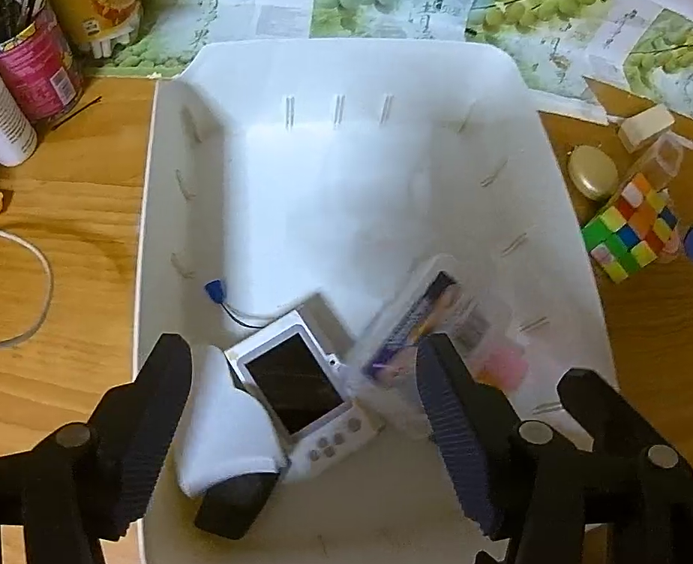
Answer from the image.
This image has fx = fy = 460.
Depth estimate for the colour cube, please. [mm]
295

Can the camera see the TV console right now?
no

Relative to the white handheld game console at x=299, y=392, how far back does point x=612, y=58 sit, in mm?
171

In three-dimensional space, how far apart are point x=638, y=40 and the yellow round case at x=592, y=170, in mm?
214

